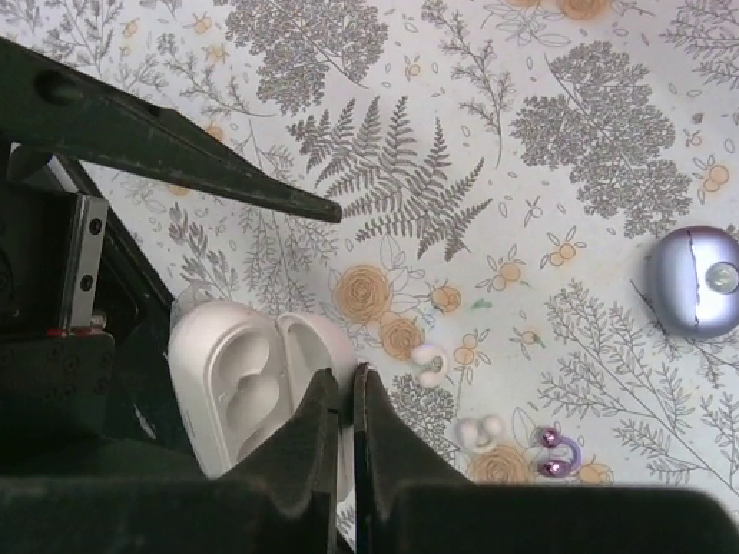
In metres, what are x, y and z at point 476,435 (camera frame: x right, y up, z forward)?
(0.066, -0.099, 0.348)

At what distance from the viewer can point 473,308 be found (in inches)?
14.42

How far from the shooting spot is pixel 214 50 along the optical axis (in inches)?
17.61

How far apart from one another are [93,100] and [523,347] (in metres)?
0.286

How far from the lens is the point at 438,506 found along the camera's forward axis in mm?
32

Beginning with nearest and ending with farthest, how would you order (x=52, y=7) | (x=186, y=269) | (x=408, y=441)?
(x=408, y=441)
(x=186, y=269)
(x=52, y=7)

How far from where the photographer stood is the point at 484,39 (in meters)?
0.390

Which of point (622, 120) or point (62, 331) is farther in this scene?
point (622, 120)

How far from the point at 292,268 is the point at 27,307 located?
0.755 feet

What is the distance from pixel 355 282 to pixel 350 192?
6.4 centimetres

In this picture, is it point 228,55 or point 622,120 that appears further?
point 228,55

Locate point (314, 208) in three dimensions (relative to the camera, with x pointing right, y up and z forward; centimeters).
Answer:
(-1.6, 2.0, 16.3)

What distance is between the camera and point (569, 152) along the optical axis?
36.5cm

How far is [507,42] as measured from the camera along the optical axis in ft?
1.265

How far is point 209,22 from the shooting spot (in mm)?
452

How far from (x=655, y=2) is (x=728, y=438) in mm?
270

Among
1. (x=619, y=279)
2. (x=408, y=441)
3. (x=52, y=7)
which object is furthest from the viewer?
(x=52, y=7)

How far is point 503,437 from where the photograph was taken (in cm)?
34.9

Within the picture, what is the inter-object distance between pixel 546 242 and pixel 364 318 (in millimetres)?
128

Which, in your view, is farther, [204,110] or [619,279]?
[204,110]

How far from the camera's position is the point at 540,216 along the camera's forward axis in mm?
364

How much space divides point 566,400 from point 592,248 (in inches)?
3.74

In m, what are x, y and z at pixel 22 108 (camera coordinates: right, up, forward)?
(-0.080, 0.039, 0.129)
